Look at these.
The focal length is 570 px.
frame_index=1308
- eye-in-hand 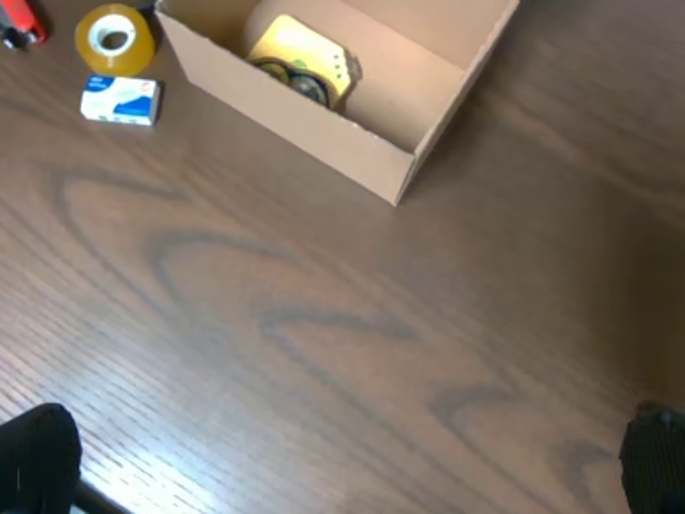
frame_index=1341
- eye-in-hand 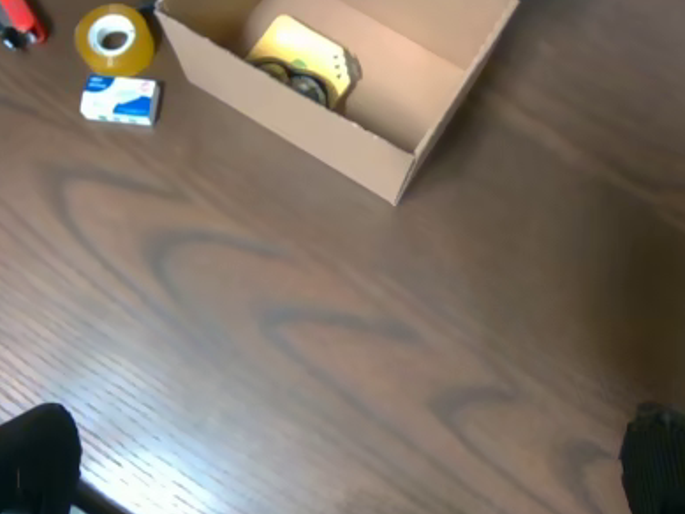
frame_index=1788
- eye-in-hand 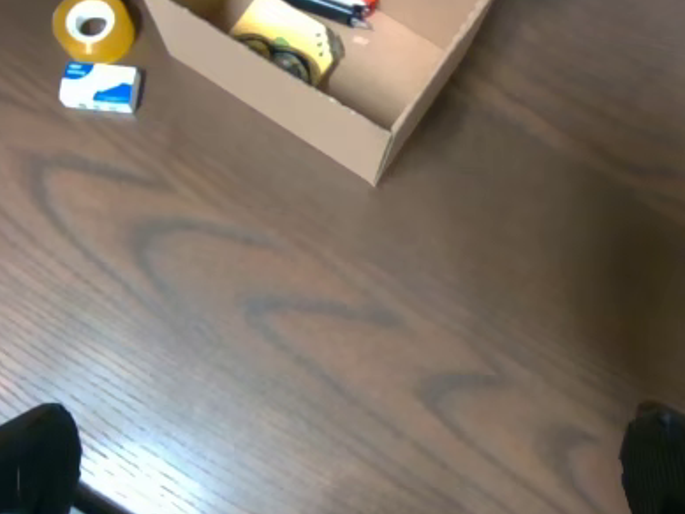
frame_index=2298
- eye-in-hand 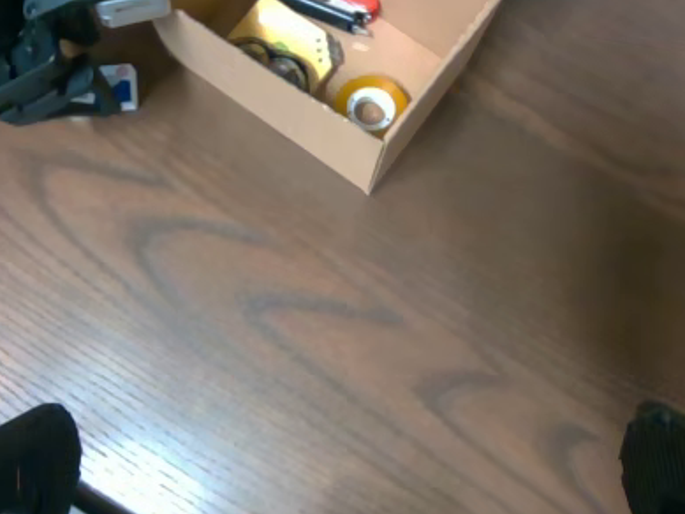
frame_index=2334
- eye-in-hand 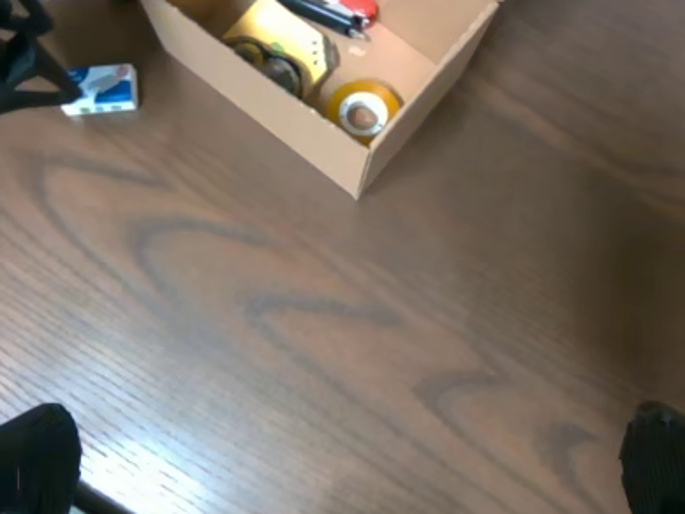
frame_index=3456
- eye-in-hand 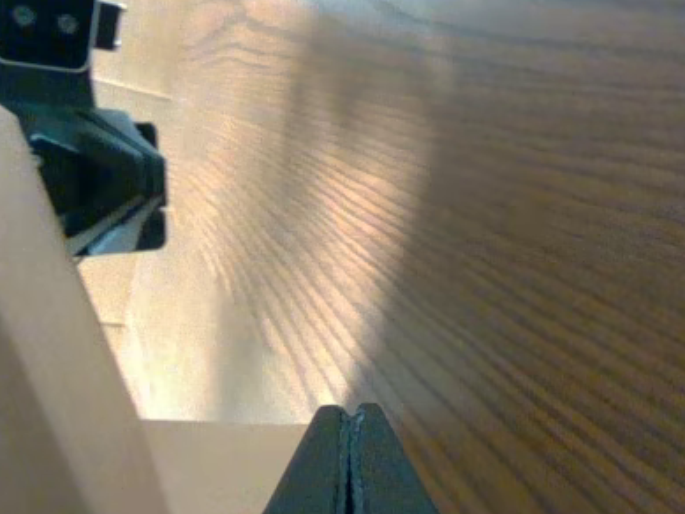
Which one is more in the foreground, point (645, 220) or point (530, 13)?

point (645, 220)

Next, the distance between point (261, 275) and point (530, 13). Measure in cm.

27.3 cm

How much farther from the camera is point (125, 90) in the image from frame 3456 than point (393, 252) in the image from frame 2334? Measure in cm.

43.2 cm

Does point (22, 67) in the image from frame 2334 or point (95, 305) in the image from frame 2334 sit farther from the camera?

point (95, 305) in the image from frame 2334

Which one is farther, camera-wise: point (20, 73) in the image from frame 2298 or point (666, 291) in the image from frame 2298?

point (666, 291) in the image from frame 2298

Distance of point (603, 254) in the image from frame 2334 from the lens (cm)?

43.2 cm

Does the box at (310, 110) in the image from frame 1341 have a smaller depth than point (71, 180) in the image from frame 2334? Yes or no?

yes

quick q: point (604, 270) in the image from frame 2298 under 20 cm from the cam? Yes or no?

no

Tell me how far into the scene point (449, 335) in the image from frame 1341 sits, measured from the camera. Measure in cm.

41.4 cm

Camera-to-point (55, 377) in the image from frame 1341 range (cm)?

39.5 cm

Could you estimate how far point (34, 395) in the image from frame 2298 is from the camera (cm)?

38.7 cm

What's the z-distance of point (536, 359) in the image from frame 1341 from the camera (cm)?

41.4 cm

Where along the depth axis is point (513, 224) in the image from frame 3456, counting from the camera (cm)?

20.5 cm

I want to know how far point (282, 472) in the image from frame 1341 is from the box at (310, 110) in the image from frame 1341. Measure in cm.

24.1 cm

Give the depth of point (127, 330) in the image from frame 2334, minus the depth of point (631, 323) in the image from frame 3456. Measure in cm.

23.8 cm

